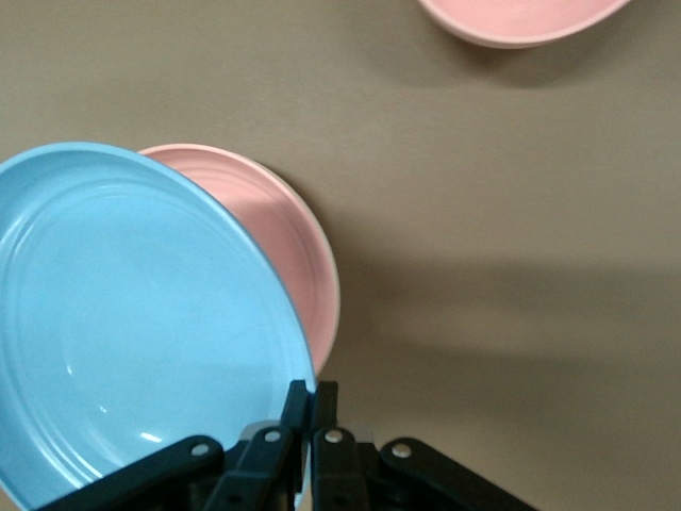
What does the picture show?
A black gripper is at the edge of a round blue plate that overlaps a pink one, with another pink dish nearby on a plain surface.
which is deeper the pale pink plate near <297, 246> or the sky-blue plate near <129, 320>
The pale pink plate.
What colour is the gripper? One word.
Black
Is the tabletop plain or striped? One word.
Plain
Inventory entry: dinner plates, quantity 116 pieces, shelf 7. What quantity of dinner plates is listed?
The listed quantity is 116 pieces.
